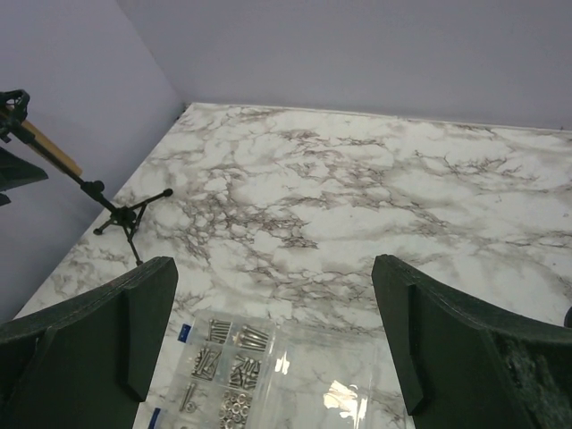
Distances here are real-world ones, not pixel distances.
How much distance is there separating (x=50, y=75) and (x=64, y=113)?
7.7 cm

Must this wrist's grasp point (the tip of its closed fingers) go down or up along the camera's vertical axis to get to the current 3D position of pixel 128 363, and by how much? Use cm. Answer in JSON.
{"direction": "down", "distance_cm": 2.4}

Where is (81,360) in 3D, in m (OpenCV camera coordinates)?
(-0.048, 0.034, 0.081)

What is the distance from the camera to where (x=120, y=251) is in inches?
28.95

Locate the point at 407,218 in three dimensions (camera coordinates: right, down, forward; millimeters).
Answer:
(196, 3, 575)

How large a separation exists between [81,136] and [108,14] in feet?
0.94

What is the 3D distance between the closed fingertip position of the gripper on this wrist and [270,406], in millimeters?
400

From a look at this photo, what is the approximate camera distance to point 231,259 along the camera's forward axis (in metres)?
0.64

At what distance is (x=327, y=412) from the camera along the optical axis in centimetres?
44.9

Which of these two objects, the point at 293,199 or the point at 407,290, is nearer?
the point at 407,290

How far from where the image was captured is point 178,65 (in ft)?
2.98

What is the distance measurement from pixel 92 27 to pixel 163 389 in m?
0.77

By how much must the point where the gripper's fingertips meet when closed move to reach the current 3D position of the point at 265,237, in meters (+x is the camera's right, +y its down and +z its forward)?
(-0.035, 0.018, 0.492)

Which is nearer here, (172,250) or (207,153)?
(172,250)

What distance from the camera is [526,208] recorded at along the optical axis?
52.4cm

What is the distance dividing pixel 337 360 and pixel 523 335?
456 mm

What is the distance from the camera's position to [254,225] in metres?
0.67

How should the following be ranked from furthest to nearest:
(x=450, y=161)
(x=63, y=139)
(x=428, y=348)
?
(x=63, y=139)
(x=450, y=161)
(x=428, y=348)

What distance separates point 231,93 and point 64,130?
0.40 metres

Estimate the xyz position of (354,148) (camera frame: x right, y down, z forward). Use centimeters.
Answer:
(13.2, -13.5, 70.1)

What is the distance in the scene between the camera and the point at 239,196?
722mm

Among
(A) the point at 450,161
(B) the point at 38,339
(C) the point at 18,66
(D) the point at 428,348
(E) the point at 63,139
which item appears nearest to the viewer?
(B) the point at 38,339

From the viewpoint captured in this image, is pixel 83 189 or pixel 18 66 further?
pixel 18 66

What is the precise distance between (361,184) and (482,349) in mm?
591

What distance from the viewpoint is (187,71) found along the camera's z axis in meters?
0.91

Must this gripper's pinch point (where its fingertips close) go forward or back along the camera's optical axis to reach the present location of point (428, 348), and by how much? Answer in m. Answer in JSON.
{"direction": "back", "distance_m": 0.056}

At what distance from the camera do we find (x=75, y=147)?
79.4cm
